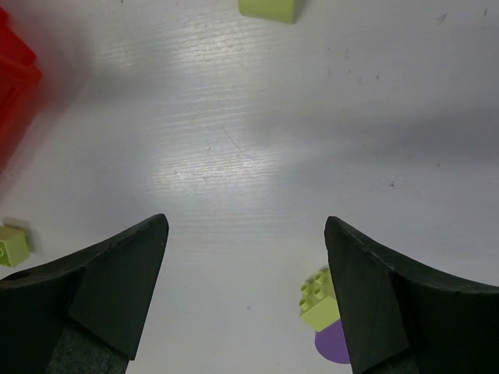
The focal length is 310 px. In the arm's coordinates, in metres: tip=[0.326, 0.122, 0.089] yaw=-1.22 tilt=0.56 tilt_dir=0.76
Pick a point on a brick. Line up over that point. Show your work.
Brick: pixel (320, 299)
Going straight down, the gripper lands at: (275, 174)
Offset right in the picture ≈ 0.039 m
Offset up in the picture ≈ -0.086 m
Picture right, in the arm's axes = (cos(yaw), sin(yaw)) = (cos(-1.22), sin(-1.22)) = (0.344, -0.939)
Picture up, in the arm's axes = (-sin(yaw), cos(yaw)) = (0.939, 0.344)
Move = offset right × picture right + offset up × picture up = 0.039 × (0.344, -0.939) + (-0.086) × (0.939, 0.344) = (-0.067, -0.066) m
New position = tip + move = (0.326, 0.122) + (-0.067, -0.066) = (0.259, 0.056) m
Length of the move = √((-0.067)² + (-0.066)²) = 0.094 m
Lined up before moving (within 0.02 m)? 0.094 ≥ 0.02, so no
